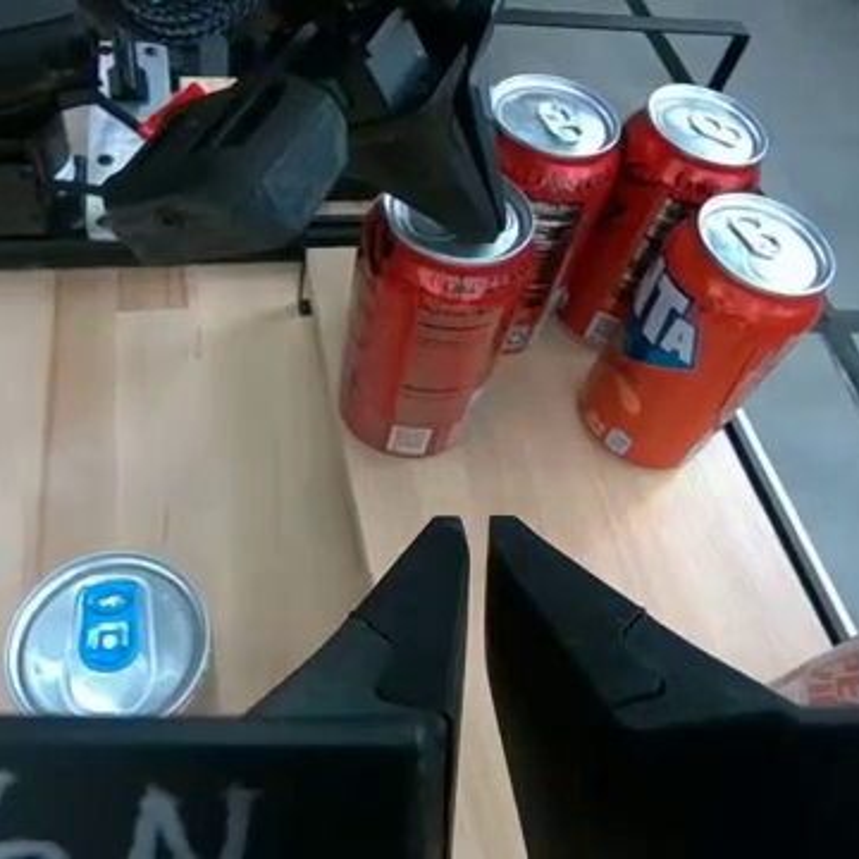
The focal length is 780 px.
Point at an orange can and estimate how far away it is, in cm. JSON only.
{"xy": [728, 301], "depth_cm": 28.2}
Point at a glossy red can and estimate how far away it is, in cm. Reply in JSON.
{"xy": [557, 120], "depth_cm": 31.3}
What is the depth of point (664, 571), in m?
0.343
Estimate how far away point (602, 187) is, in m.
0.315
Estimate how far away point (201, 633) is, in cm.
21.0
